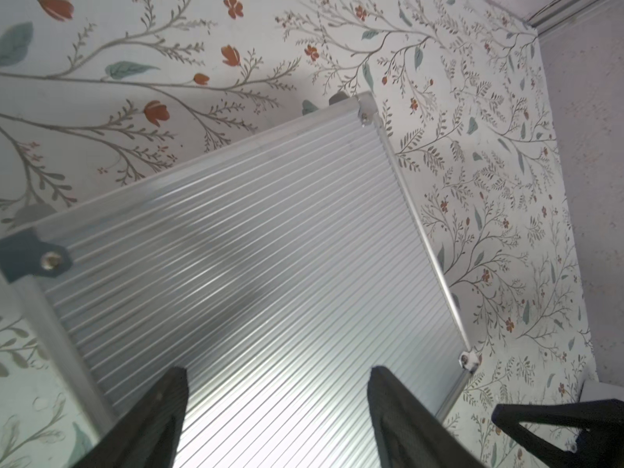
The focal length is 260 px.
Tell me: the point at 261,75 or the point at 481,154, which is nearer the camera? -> point at 261,75
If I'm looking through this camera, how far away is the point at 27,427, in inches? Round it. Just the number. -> 5
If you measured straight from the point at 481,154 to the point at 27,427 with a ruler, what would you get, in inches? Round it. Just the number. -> 20
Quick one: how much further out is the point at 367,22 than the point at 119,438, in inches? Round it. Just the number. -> 9
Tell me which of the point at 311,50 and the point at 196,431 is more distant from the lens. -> point at 311,50
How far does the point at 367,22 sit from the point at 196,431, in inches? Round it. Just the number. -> 14
